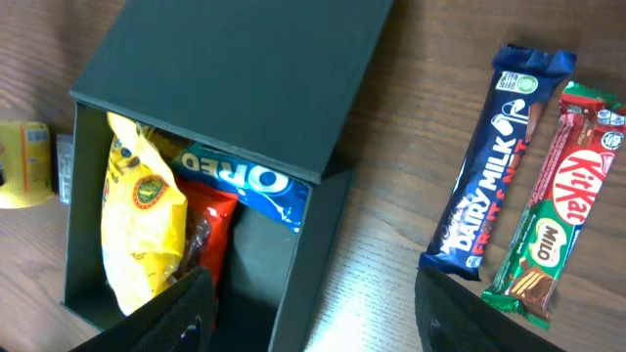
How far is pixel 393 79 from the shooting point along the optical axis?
220 mm

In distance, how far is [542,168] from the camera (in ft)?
0.611

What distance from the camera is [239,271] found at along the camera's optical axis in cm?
29.2

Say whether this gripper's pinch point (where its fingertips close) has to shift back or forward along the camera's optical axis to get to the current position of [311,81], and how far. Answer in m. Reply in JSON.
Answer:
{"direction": "forward", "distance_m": 0.086}

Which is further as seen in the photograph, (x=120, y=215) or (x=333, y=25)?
(x=120, y=215)

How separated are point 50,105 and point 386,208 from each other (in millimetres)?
396

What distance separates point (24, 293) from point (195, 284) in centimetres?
53.7

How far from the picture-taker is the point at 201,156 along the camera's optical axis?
24.0cm

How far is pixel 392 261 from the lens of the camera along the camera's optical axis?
0.238 m

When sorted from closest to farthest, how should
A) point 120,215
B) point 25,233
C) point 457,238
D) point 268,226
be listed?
point 457,238 → point 120,215 → point 268,226 → point 25,233

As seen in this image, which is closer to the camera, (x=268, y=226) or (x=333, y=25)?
(x=333, y=25)

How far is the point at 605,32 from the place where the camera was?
0.572ft

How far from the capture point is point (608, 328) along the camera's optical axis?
192 millimetres

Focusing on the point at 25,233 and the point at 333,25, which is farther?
the point at 25,233

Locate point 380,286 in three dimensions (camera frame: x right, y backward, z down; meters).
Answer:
(0.055, -0.244, 0.086)

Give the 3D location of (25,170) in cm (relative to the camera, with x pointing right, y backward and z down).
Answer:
(-30.7, -34.0, -0.4)

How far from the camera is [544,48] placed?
0.185 metres

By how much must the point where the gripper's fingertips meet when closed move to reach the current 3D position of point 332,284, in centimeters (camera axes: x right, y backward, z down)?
(1.8, -16.5, 5.5)

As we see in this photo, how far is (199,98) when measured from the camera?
0.199 m

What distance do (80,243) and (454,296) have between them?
31.0 centimetres

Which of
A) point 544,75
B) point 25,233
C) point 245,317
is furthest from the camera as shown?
point 25,233

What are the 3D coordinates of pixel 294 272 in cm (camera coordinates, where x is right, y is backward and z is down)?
(-0.9, -18.7, 5.8)

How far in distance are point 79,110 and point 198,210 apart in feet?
0.377

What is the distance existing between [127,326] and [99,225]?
0.872 feet

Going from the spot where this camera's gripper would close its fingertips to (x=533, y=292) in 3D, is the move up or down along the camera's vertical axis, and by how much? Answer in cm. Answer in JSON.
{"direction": "down", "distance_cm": 3.6}

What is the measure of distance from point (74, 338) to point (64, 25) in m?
0.387

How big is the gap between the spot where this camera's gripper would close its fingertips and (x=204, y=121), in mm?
135
